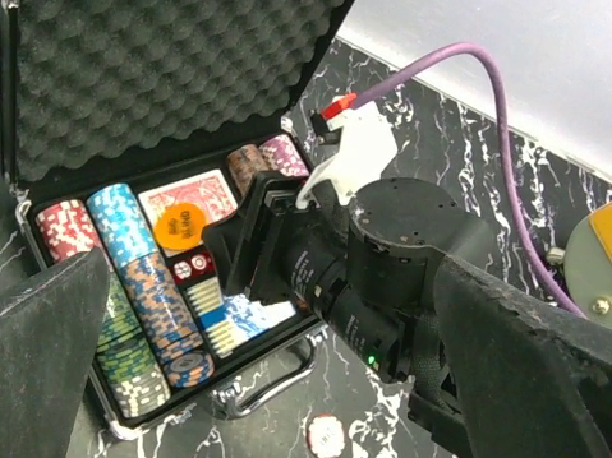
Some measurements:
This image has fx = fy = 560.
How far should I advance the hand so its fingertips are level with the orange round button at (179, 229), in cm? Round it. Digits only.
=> 22
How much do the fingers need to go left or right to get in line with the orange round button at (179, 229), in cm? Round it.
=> 9 left
